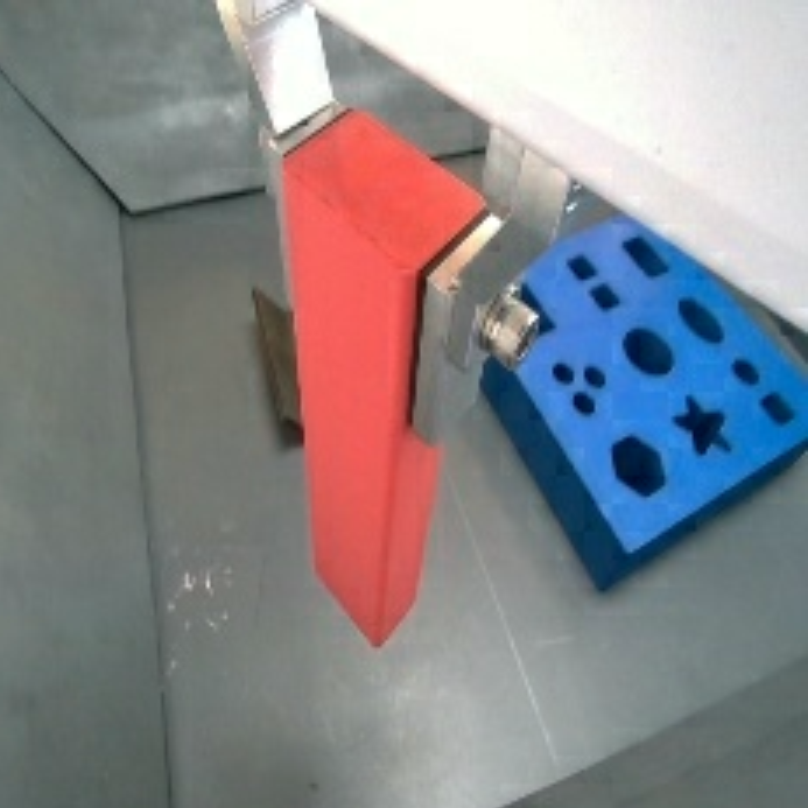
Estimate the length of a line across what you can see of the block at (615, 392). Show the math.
Physical size ~ 23.3 cm
Edges: (522, 456), (739, 309)
Apparent size = sqrt((739 - 522)**2 + (456 - 309)**2) = 262 px
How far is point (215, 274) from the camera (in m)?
0.567
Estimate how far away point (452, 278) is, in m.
0.107
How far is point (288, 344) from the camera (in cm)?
50.5
